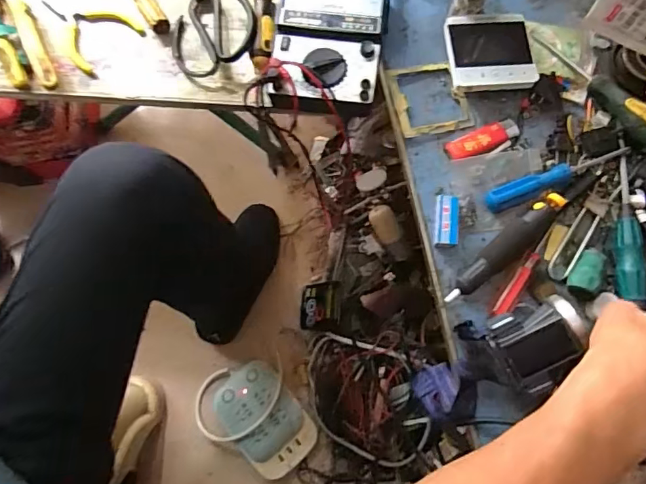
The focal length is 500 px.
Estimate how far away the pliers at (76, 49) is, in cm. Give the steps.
Edge pixels: (41, 1), (146, 34)
Real size across the view ≈ 12.3 cm
Apparent size = √((146 − 41)² + (34 − 1)²) = 110 px
Distance from the camera = focal length × real size ÷ apparent size = 500 × 12.3 ÷ 110 = 55.9 cm
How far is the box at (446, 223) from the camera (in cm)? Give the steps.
Edge pixels: (448, 194), (445, 247)
Real size across the view ≈ 5.3 cm
Apparent size = √((448 − 445)² + (247 − 194)²) = 53 px
Distance from the camera = focal length × real size ÷ apparent size = 500 × 5.3 ÷ 53 = 50.0 cm
